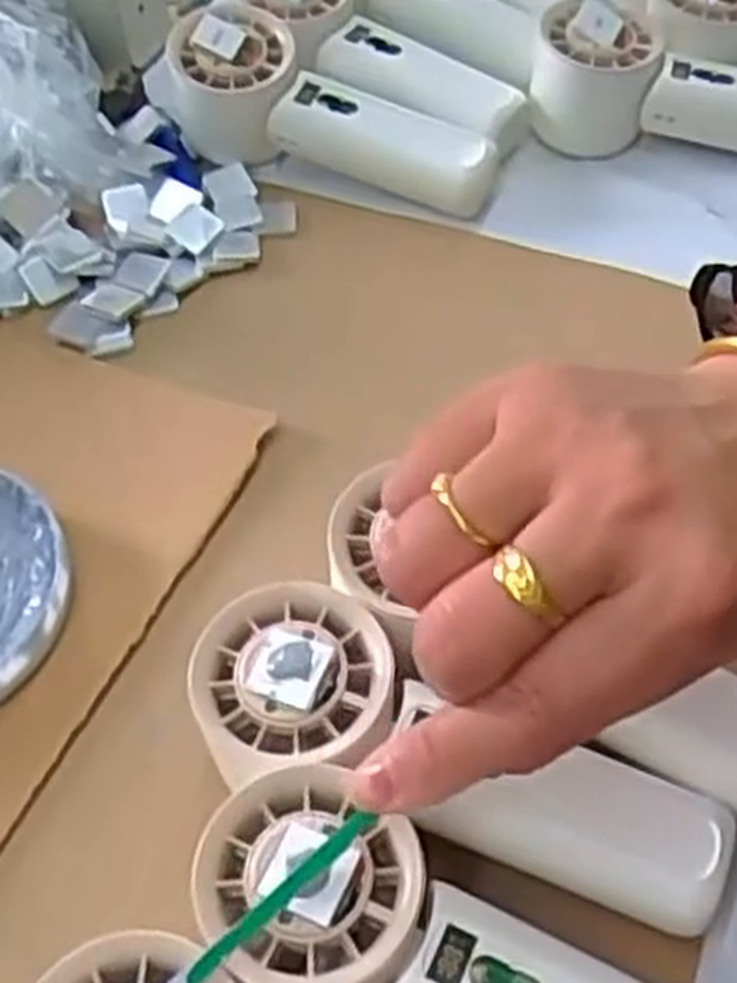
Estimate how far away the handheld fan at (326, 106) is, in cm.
53.4
